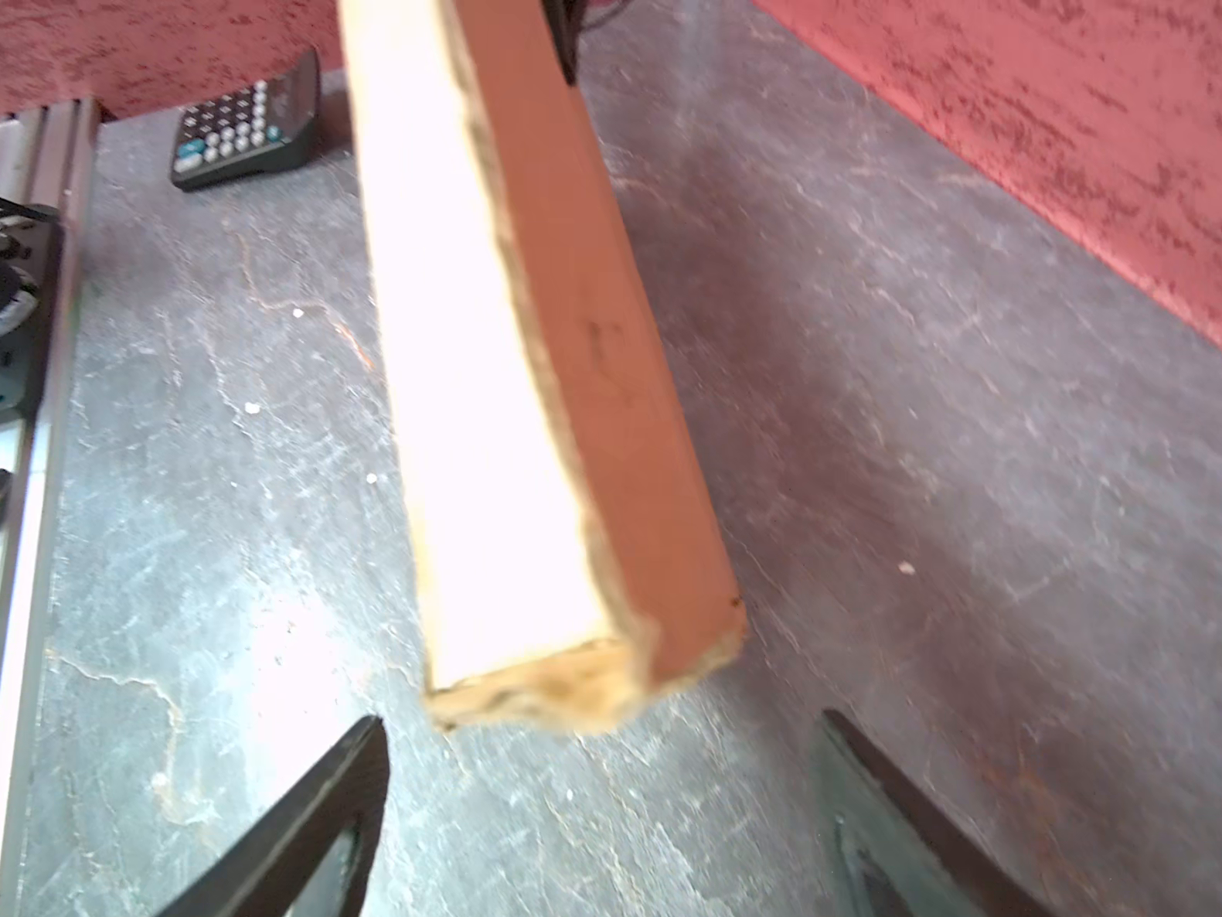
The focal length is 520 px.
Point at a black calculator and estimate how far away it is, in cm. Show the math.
Pixel: (245, 133)
Edges: (171, 171), (318, 100)
Apparent size = sqrt((318 - 171)^2 + (171 - 100)^2) = 163 px
Physical size: about 14.0 cm
Depth = focal length * physical size / apparent size = 520 * 14.0 / 163 = 44.7 cm
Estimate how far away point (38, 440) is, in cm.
33.3
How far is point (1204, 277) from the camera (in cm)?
35.8
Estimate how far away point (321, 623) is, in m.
0.270
